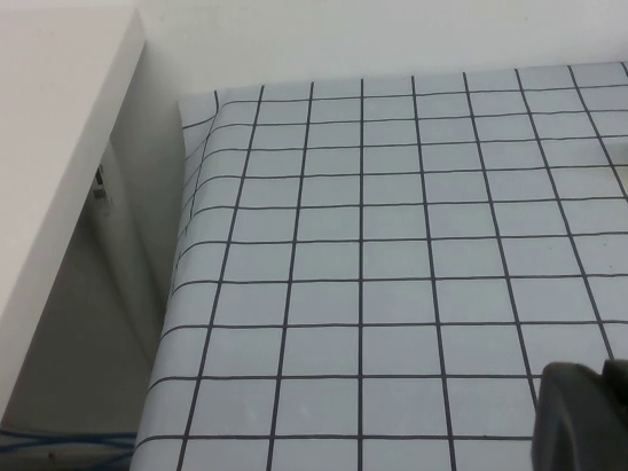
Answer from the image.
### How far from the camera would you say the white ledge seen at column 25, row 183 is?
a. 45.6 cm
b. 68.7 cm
a. 45.6 cm

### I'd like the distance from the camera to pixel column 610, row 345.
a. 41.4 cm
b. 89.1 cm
a. 41.4 cm

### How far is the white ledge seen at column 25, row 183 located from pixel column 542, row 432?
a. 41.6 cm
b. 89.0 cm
a. 41.6 cm

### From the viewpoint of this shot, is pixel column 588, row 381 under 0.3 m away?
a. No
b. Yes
b. Yes

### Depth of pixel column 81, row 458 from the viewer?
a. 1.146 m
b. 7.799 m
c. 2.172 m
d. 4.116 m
a. 1.146 m

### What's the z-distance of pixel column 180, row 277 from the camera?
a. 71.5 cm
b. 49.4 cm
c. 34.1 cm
b. 49.4 cm

